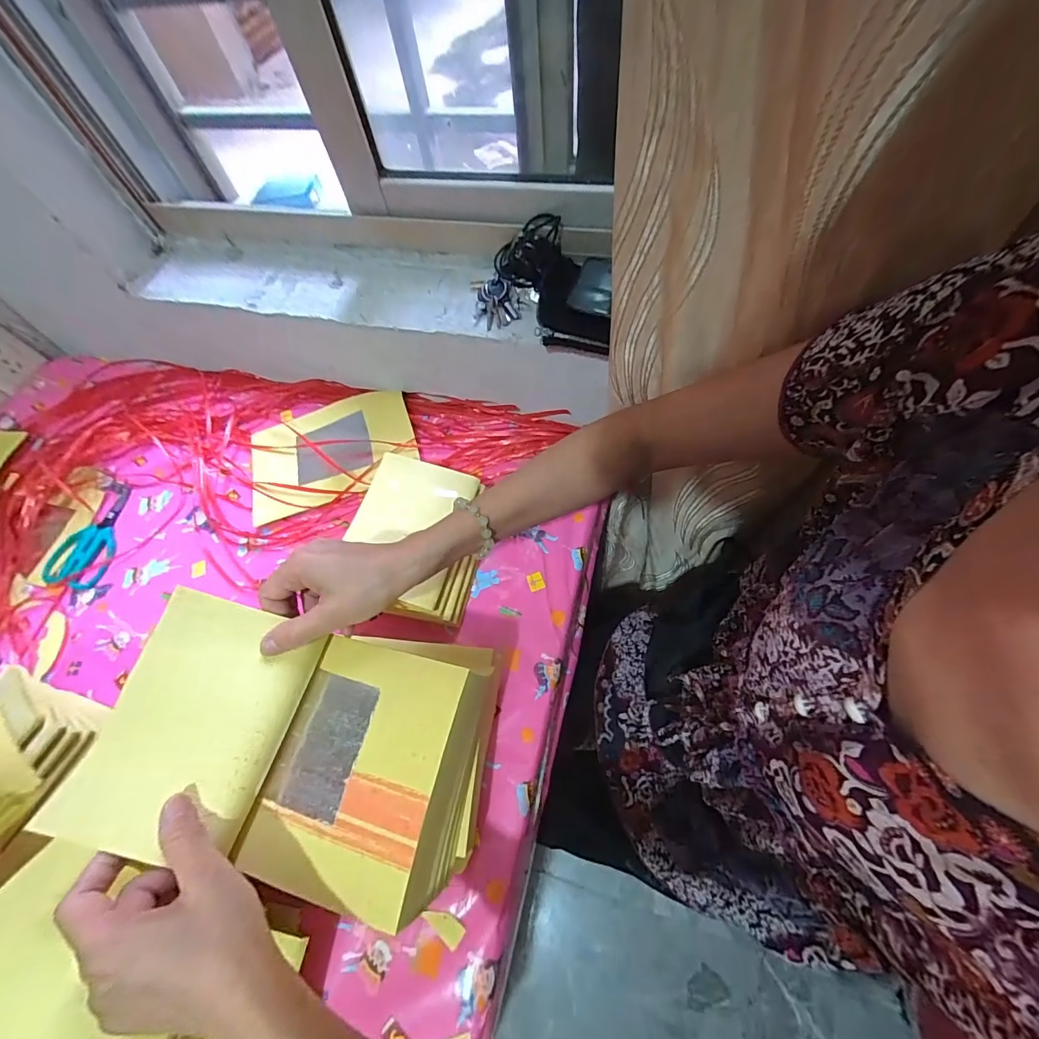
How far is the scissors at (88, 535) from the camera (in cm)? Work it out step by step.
Edges: (116, 479), (59, 587)
Real size parallel to the image plane: about 16.6 cm
Apparent size = sqrt((116 - 59)^2 + (587 - 479)^2) = 122 px
Focal length: about 450 px
Depth = focal length * real size / apparent size = 450 * 16.6 / 122 = 61.2 cm
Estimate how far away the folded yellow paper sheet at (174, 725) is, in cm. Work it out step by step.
Edges: (251, 607), (120, 855)
Real size parallel to the image plane: about 19.5 cm
Apparent size = sqrt((251 - 120)^2 + (855 - 607)^2) = 280 px
Depth = focal length * real size / apparent size = 450 * 19.5 / 280 = 31.3 cm
